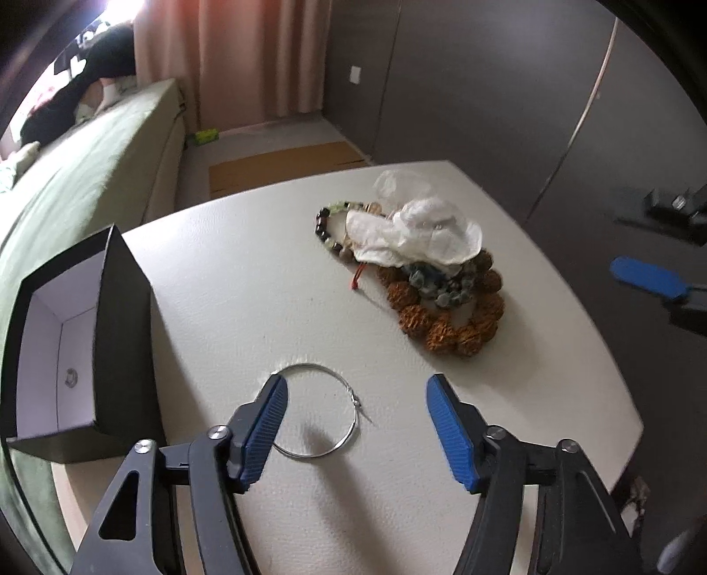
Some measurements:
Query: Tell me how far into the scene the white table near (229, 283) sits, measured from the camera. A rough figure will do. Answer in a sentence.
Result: Relative to the camera, the white table near (229, 283) sits at a depth of 16 cm.
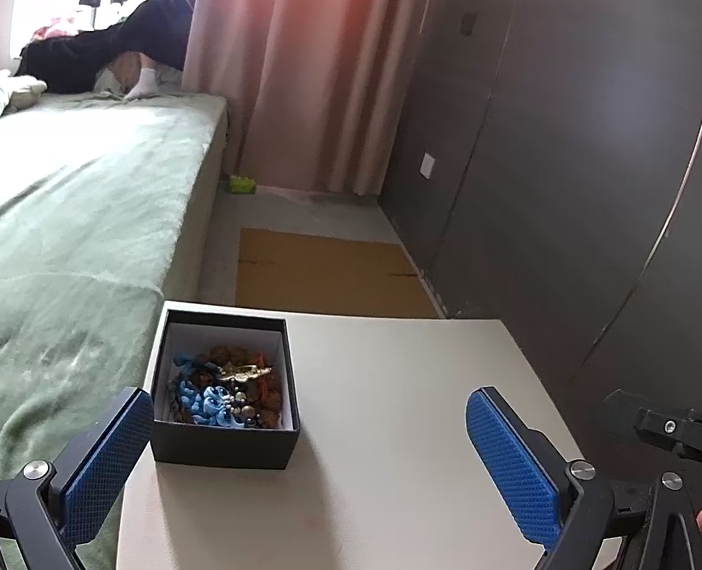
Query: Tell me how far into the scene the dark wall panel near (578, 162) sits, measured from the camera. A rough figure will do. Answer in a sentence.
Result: Relative to the camera, the dark wall panel near (578, 162) sits at a depth of 73 cm.
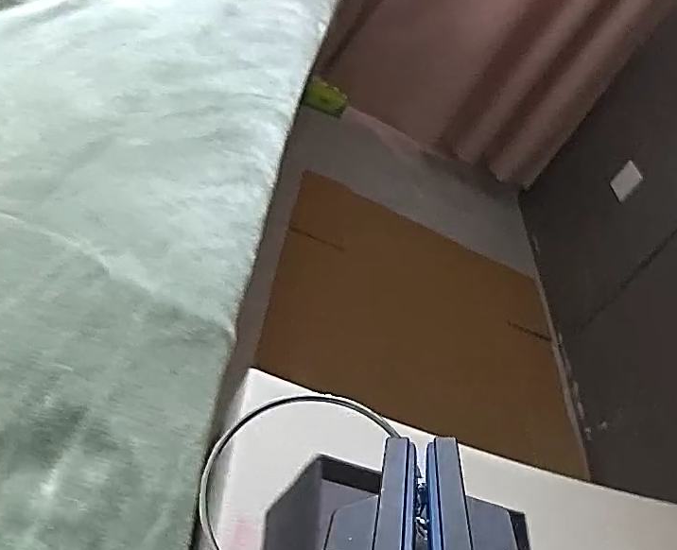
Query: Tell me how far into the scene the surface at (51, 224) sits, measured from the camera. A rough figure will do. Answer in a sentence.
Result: Relative to the camera, the surface at (51, 224) sits at a depth of 31 cm.
